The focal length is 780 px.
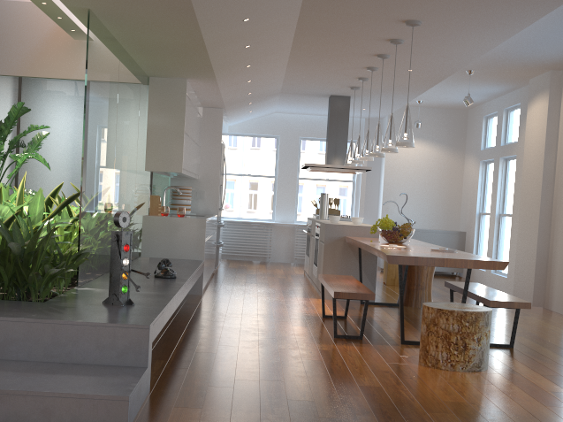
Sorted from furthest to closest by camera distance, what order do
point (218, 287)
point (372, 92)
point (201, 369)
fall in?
point (372, 92)
point (218, 287)
point (201, 369)

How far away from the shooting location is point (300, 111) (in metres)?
13.0

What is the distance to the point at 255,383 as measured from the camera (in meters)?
4.43

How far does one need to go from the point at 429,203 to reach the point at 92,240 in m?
8.16

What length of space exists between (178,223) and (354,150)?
2.31 meters

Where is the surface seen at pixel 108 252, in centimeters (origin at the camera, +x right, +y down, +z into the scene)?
(-143, 34, 645)

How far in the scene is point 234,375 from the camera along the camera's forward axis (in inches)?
181

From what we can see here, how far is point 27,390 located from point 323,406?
4.89ft

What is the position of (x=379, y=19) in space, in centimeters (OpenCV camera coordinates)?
(77, -151, 630)

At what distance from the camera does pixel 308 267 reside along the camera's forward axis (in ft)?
34.6

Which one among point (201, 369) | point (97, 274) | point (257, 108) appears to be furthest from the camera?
point (257, 108)

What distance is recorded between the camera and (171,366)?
15.5 feet

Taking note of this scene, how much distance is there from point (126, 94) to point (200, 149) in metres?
3.72

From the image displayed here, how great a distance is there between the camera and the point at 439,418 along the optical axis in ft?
12.9

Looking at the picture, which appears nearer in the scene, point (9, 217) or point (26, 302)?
point (26, 302)

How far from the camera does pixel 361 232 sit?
8.59 meters

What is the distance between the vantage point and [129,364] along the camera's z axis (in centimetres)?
398

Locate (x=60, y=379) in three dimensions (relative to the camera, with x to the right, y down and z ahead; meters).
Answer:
(-1.03, 0.79, 3.61)

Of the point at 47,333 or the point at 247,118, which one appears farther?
the point at 247,118

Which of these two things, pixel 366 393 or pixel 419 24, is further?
pixel 419 24

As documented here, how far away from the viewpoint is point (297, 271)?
470 inches

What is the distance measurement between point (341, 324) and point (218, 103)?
4.42 m

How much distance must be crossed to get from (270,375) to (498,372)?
1580 mm
